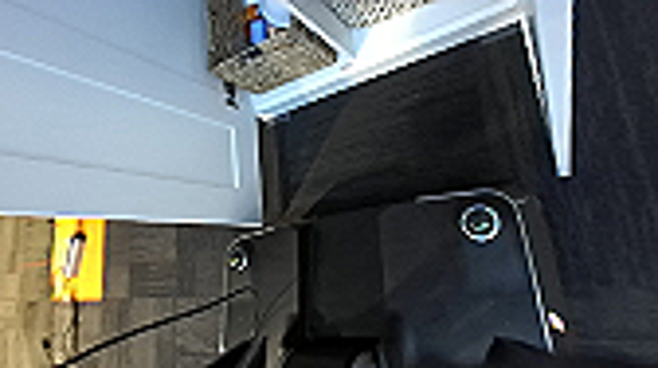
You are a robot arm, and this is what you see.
From the look of it, the woven basket at <256, 48> is 85.1 centimeters from the camera.
From the look of it, the white wardrobe door at <107, 107> is 77.1 centimeters from the camera.
From the look of it, the spot at <601, 248> is 65.8 centimeters from the camera.
From the look of it, the spot at <162, 115> is 87.7 centimeters from the camera.
From the look of it, the spot at <495, 272> is 50.5 centimeters from the camera.
From the look of it, the spot at <37, 279> is 207.8 centimeters from the camera.
The estimated depth of the spot at <460, 307> from the camera is 52.1 centimeters.
